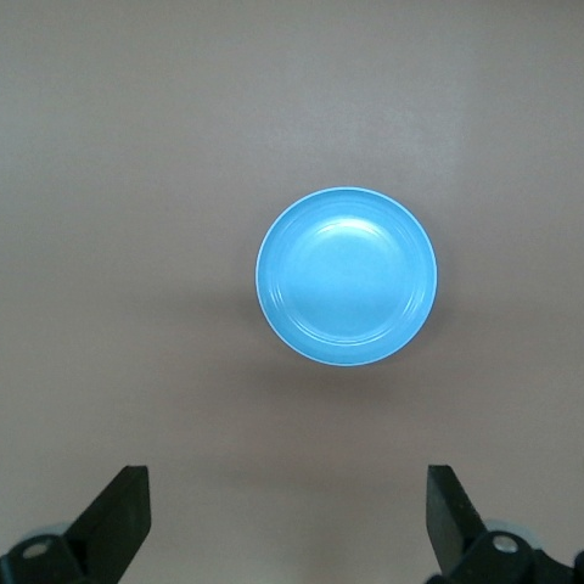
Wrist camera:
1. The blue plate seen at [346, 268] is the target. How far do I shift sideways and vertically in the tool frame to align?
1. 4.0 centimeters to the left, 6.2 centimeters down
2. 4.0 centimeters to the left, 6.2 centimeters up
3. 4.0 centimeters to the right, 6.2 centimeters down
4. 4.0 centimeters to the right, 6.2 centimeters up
4
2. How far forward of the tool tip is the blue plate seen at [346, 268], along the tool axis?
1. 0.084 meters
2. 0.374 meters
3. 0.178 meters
2
